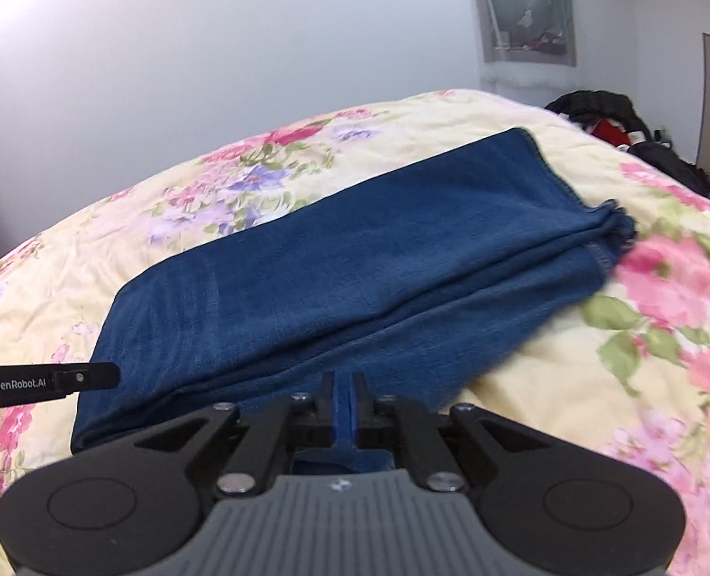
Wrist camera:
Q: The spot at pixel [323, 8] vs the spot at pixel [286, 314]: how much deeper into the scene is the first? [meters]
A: 1.10m
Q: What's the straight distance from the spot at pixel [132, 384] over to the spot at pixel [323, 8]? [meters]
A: 1.87m
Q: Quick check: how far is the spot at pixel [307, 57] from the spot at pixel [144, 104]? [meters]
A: 0.88m
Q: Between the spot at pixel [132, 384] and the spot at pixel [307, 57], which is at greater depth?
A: The spot at pixel [307, 57]
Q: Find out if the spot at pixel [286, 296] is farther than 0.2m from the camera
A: Yes
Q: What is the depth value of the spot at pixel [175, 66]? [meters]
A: 1.36m
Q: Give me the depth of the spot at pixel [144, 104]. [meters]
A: 1.42m
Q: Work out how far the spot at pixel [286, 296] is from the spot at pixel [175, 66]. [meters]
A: 1.77m
